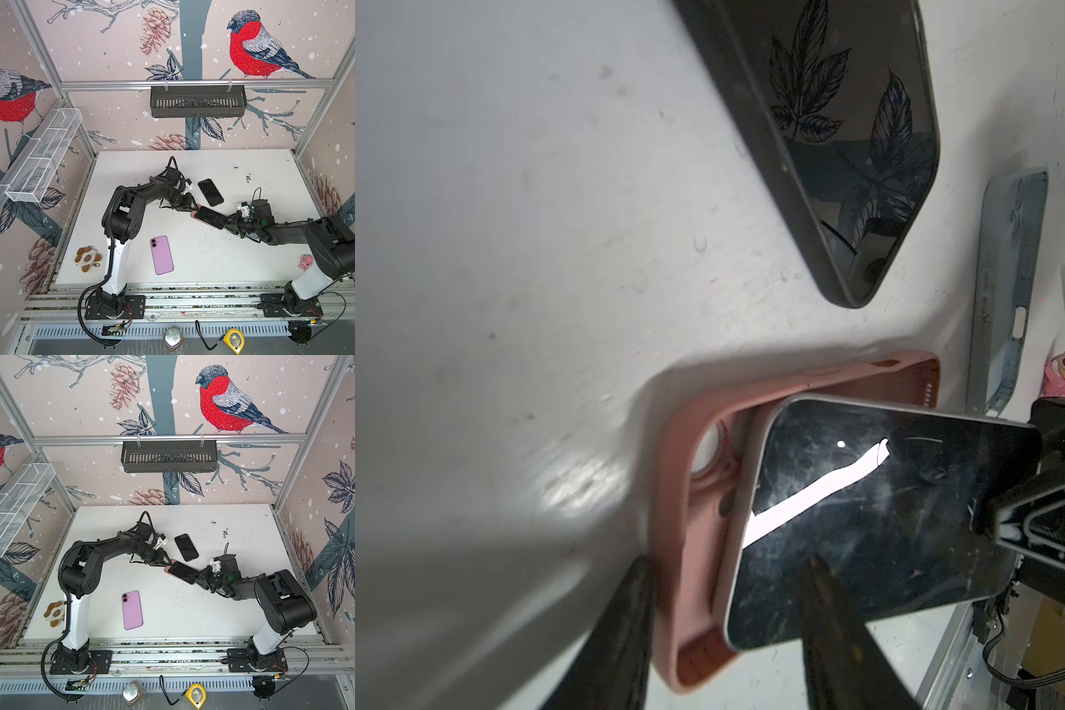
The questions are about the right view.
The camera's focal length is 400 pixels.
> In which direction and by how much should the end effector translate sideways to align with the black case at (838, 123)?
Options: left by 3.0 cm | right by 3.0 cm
right by 3.0 cm
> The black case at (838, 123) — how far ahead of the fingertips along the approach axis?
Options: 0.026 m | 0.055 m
0.055 m
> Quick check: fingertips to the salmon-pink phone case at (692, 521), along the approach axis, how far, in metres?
0.009 m.
